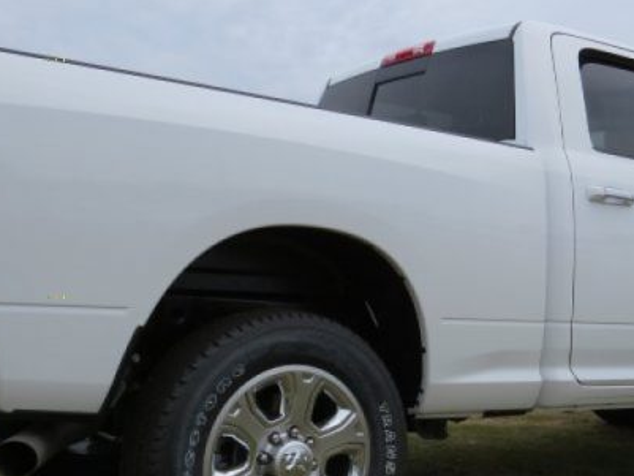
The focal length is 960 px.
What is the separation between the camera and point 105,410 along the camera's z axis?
99.9 inches

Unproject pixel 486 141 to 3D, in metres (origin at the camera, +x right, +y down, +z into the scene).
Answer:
(0.58, -0.33, 3.23)

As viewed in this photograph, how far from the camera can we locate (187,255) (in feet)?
8.33

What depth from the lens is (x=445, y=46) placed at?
3.92 m

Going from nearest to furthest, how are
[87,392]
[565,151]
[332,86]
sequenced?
[87,392] → [565,151] → [332,86]

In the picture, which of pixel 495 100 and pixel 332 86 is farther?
pixel 332 86

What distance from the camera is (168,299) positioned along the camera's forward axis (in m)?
2.78

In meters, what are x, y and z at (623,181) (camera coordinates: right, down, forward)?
(1.15, -0.21, 3.52)

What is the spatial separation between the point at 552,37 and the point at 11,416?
2353 mm

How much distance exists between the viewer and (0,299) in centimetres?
232

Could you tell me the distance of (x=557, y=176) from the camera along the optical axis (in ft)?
10.9

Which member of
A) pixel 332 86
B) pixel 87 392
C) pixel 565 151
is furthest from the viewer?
pixel 332 86

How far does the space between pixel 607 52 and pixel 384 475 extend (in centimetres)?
203

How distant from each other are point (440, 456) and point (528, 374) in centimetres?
204

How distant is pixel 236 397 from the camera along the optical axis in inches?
102

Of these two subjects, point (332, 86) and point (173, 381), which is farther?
point (332, 86)

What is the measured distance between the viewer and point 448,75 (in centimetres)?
386

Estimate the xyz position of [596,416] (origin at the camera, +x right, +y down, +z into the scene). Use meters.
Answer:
(2.09, 1.33, 7.05)

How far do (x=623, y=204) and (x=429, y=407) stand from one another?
1.10m

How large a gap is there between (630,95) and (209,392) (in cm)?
230

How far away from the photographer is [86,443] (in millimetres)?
3403

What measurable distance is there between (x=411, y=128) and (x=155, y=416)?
1.22 meters
